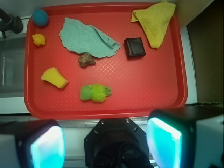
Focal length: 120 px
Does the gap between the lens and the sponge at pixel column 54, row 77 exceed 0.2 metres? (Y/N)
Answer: Y
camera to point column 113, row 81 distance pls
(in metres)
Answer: 0.295 metres
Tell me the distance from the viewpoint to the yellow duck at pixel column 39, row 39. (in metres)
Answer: 0.281 metres
